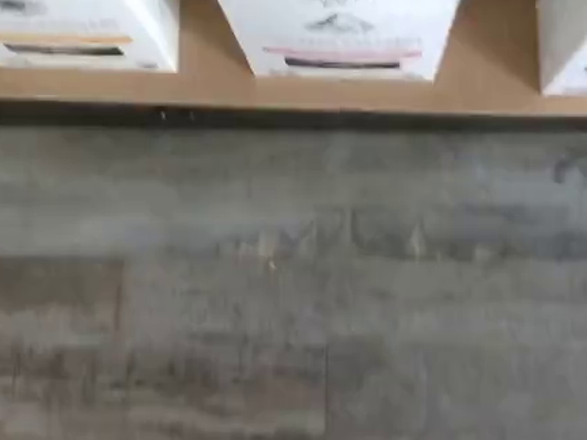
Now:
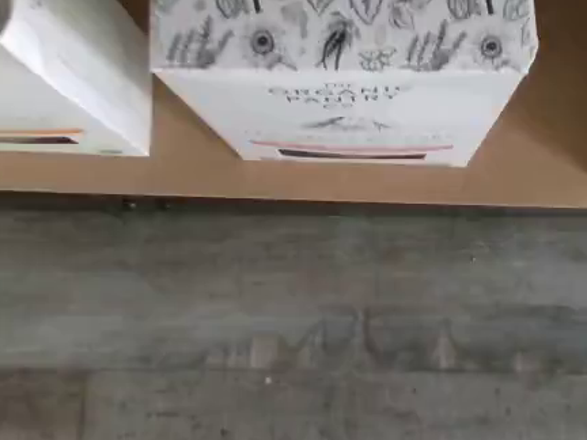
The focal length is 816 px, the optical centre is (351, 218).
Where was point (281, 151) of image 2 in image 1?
[287, 60]
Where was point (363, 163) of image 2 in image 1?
[351, 77]
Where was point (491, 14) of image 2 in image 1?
out of view
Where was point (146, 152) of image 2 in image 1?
[174, 69]
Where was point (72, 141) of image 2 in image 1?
[120, 52]
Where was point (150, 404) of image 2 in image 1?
[174, 285]
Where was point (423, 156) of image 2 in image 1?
[398, 65]
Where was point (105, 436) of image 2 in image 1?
[137, 311]
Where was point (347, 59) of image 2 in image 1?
out of view
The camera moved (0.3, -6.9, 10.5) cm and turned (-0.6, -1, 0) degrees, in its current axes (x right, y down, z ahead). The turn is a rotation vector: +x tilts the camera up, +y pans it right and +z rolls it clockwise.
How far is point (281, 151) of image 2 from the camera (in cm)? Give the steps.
Same point in image 1: (287, 60)
Lens distortion: small
Without the rotation = (287, 60) rotated by (0.6, 1, 0) degrees = (301, 51)
Parallax in y = 51 - 151 = -100 px
Pixels from centre = 51 - 218 = -167 px
Depth = (focal length * move down - pixels from centre * move ahead) / parallax = (816 * (-6.9) - (-167) * 10.5) / (-100) = (-5630.4 - (-1753.5)) / (-100) = -3876.9 / (-100) = 38.8 cm
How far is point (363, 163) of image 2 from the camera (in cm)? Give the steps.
Same point in image 1: (351, 77)
Lens distortion: small
Without the rotation = (351, 77) rotated by (0.6, 1, 0) degrees = (365, 68)
Parallax in y = 68 - 163 = -95 px
Pixels from centre = 68 - 218 = -150 px
Depth = (focal length * move down - pixels from centre * move ahead) / parallax = (816 * (-6.9) - (-150) * 10.5) / (-95) = (-5630.4 - (-1575)) / (-95) = -4055.4 / (-95) = 42.7 cm
